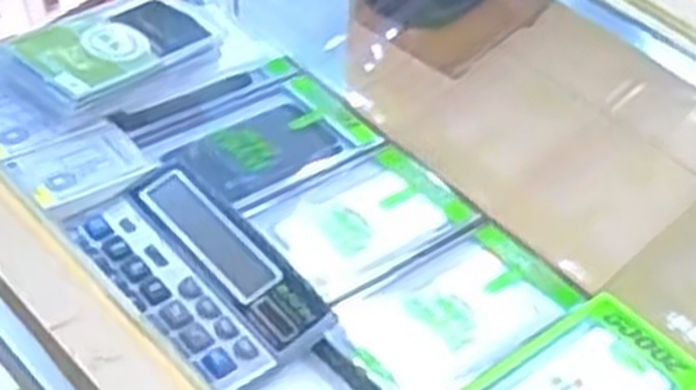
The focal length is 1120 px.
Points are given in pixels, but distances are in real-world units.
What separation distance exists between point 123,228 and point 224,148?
5.96 inches

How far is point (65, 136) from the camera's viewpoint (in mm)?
856

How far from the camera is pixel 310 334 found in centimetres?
75.5

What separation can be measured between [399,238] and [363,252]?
0.112 ft

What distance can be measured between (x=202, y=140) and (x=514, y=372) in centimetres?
33.1

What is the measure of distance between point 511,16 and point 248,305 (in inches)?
67.17

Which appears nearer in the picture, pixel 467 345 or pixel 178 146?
pixel 467 345

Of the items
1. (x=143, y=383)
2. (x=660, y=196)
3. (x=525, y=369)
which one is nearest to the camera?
(x=143, y=383)

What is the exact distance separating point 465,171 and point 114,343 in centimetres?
50.1

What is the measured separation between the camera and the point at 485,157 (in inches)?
36.94

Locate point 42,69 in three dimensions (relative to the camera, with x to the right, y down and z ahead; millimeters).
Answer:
(-237, -98, 862)

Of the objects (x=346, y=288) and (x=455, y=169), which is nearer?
(x=346, y=288)

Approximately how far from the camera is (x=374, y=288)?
822mm

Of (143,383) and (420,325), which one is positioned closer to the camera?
(143,383)

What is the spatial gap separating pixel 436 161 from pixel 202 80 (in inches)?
8.31

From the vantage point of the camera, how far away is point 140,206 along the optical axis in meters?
0.829

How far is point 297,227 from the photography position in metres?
0.851

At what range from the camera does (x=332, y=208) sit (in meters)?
0.880

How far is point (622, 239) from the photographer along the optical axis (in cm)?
88.4

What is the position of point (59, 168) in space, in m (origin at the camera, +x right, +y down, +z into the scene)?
(-0.215, -0.020, 0.827)

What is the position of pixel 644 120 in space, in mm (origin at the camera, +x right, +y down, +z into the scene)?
(243, -61, 932)

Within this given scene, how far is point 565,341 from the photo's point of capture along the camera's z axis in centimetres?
79.6

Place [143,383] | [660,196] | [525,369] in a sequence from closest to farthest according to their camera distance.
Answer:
[143,383]
[525,369]
[660,196]
